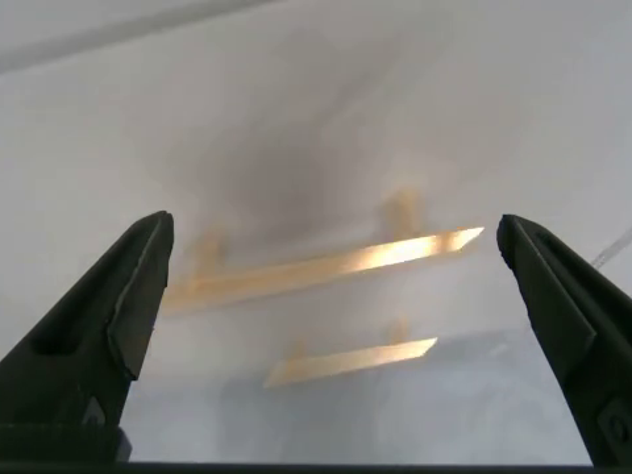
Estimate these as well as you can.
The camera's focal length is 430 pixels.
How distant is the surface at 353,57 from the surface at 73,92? That's roughly 109 millimetres.
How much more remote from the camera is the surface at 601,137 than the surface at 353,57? Estimated 88 millimetres.
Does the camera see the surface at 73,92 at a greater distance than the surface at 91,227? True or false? False
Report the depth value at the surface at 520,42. 185 millimetres or so.
